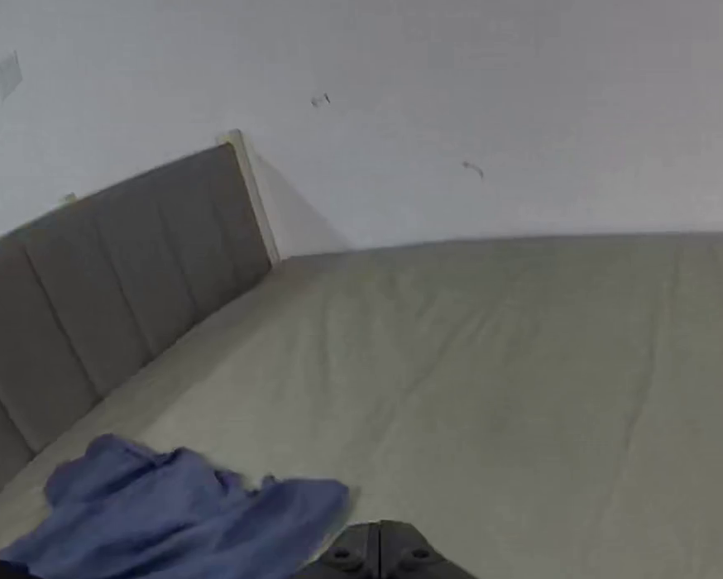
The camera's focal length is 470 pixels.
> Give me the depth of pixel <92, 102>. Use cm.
approx. 137.5 cm
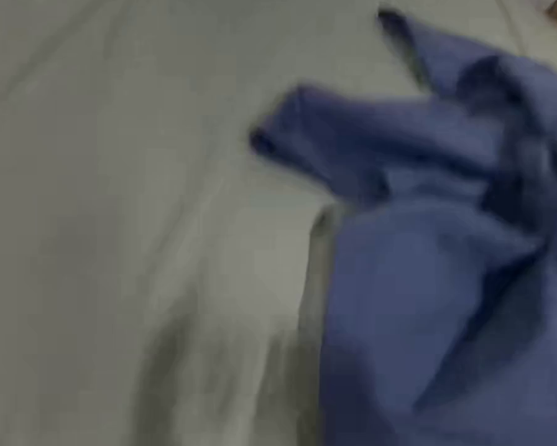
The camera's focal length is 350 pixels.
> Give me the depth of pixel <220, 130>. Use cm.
approx. 18.4 cm
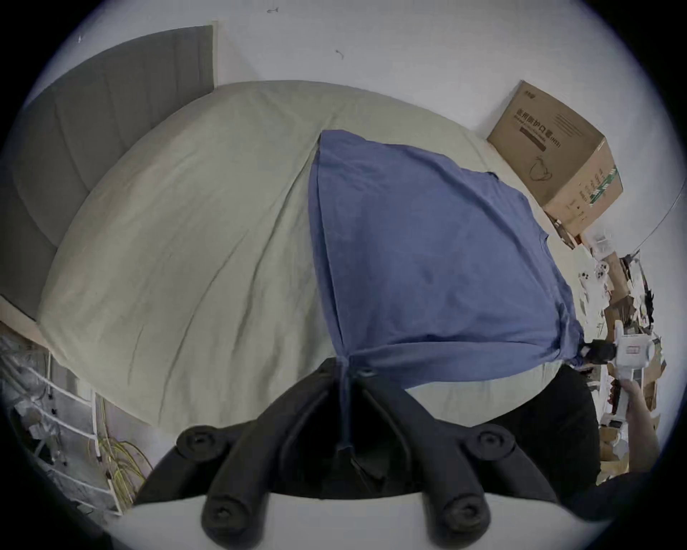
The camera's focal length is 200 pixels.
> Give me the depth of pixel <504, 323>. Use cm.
approx. 21.5 cm
